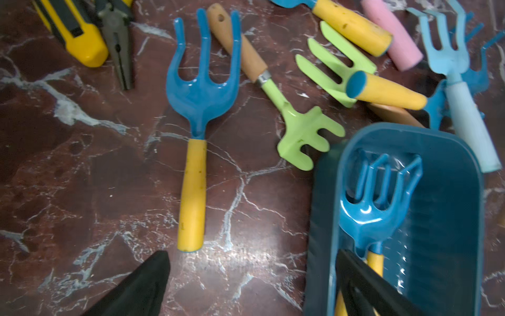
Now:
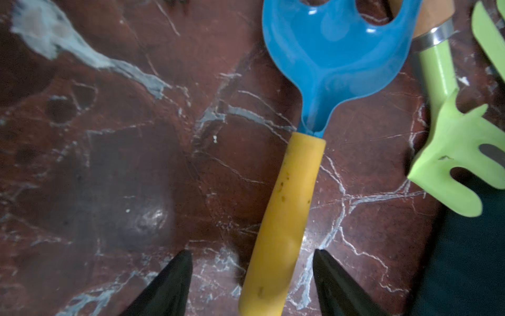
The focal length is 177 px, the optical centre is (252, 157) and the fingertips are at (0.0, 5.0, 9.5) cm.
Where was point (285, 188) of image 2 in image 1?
[187, 167]
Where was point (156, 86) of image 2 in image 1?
[122, 129]
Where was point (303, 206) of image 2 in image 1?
[197, 174]
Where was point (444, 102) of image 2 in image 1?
[282, 110]
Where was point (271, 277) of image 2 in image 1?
[186, 216]
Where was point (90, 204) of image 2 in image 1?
[91, 194]
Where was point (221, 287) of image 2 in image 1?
[170, 239]
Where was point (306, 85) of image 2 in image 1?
[191, 116]
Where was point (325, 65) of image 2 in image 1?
[200, 105]
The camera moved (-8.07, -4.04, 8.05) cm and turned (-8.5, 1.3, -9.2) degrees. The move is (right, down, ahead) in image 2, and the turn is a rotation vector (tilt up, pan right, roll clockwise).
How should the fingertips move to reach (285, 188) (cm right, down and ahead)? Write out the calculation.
Same point in image 1: (187, 167)
Lens distortion: small
Corrected for the turn = (187, 167) rotated by (8.5, -1.3, 9.2) degrees = (183, 130)
Parallax in x = 183 - 285 = -102 px
Pixels from centre = 183 - 252 = -69 px
Depth = (focal length * move right - pixels from centre * move ahead) / parallax = (177 * (-8.07) - (-69) * 8.05) / (-102) = (-1428.39 - (-555.45)) / (-102) = -872.94 / (-102) = 8.6 cm
Right of the camera = (x - centre x) * depth / focal length = (285 - 252) * 8.6 / 177 = 1.6 cm
Down from the camera = (y - centre y) * depth / focal length = (188 - 157) * 8.6 / 177 = 1.5 cm
From the fingertips = (right, down, depth) - fingertips = (1.6, 1.5, 8.6) - (0.0, 5.0, 9.5) = (1.6, -3.5, -0.9) cm
Is that point where the fingertips would close? no
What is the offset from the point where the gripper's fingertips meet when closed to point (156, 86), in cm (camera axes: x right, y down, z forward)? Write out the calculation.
Same point in image 1: (122, 129)
Lens distortion: small
Corrected for the turn = (122, 129) rotated by (8.5, -1.3, 9.2) degrees = (118, 78)
Parallax in x = 118 - 156 = -38 px
Pixels from centre = 118 - 252 = -134 px
Depth = (focal length * move right - pixels from centre * move ahead) / parallax = (177 * (-8.07) - (-134) * 8.05) / (-38) = (-1428.39 - (-1078.7)) / (-38) = -349.69 / (-38) = 9.2 cm
Right of the camera: about -5.0 cm
Down from the camera: about -3.4 cm
From the fingertips = (right, down, depth) - fingertips = (-5.0, -3.4, 9.2) - (0.0, 5.0, 9.5) = (-5.0, -8.4, -0.3) cm
Is that point where the fingertips would close? no
